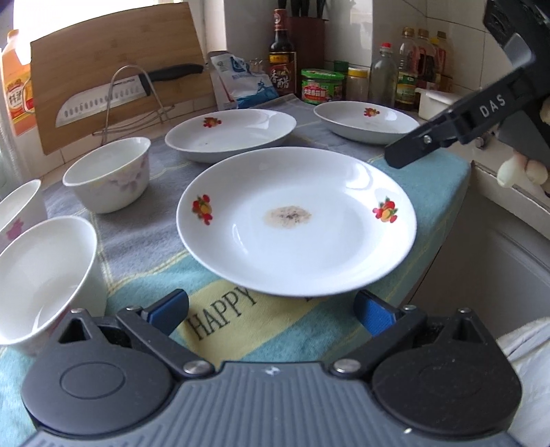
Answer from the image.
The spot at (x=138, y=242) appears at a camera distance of 0.203 metres.
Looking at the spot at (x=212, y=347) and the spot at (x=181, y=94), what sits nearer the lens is the spot at (x=212, y=347).
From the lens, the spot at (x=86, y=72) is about 0.302 metres away.
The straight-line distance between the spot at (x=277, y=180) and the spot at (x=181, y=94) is 0.331 metres.
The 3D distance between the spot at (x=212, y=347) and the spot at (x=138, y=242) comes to 0.121 metres.
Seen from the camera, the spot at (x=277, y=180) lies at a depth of 0.255 metres.
